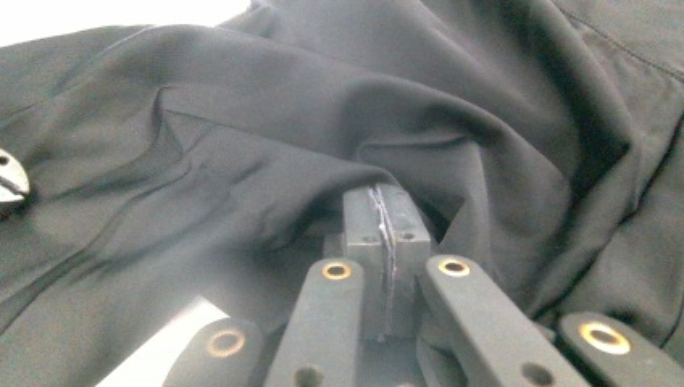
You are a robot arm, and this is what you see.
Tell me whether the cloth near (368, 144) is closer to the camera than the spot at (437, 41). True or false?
True
